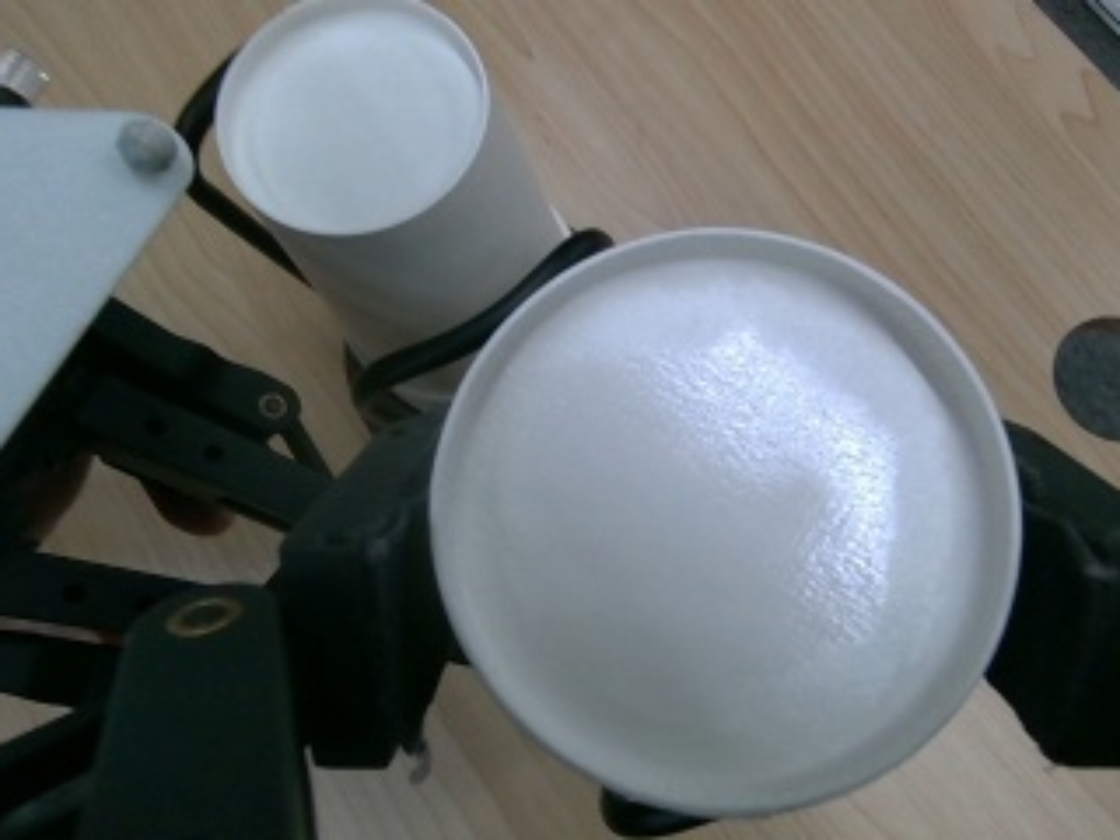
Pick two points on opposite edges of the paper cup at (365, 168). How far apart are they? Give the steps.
Physical span ≈ 5.0 cm
Endpoints: (264, 219), (495, 103)
Apparent span = sqrt((495 - 264)^2 + (219 - 103)^2) = 258 px
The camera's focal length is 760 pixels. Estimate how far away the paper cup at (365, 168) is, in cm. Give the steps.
Distance from the camera = focal length * physical span / apparent span = 760 * 5.0 / 258 = 14.7 cm
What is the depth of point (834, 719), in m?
0.072
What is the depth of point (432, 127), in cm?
15.1
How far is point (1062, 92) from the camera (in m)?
0.314
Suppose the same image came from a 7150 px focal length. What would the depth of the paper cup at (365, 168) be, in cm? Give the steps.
Distance from the camera = focal length * physical span / apparent span = 7150 * 5.0 / 258 = 138.6 cm
